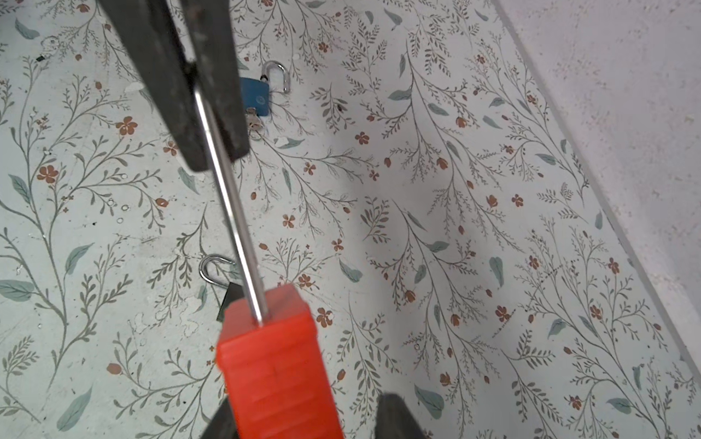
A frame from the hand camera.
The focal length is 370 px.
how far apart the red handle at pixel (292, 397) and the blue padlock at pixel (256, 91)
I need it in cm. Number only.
36.0
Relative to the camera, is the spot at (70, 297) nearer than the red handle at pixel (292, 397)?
no
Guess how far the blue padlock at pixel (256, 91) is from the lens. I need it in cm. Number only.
38.1
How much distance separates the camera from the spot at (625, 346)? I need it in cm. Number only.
46.6
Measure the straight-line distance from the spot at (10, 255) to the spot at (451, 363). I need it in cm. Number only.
39.7
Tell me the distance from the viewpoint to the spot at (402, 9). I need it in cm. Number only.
53.6
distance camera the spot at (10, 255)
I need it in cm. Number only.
26.6
